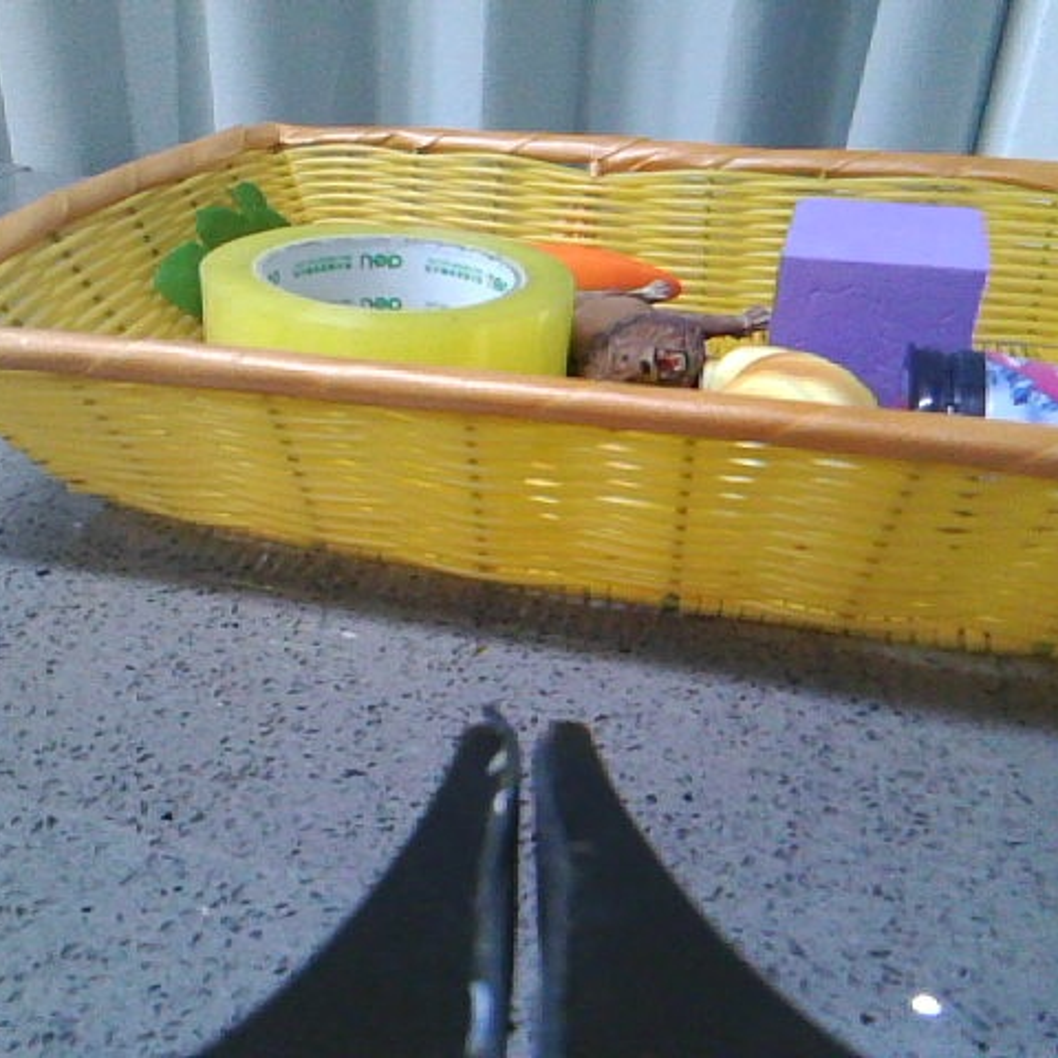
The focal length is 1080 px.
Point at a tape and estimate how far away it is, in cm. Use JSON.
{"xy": [516, 287], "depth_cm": 32.4}
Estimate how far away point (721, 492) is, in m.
0.224
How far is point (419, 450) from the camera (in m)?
0.234
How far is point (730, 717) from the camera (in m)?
0.240
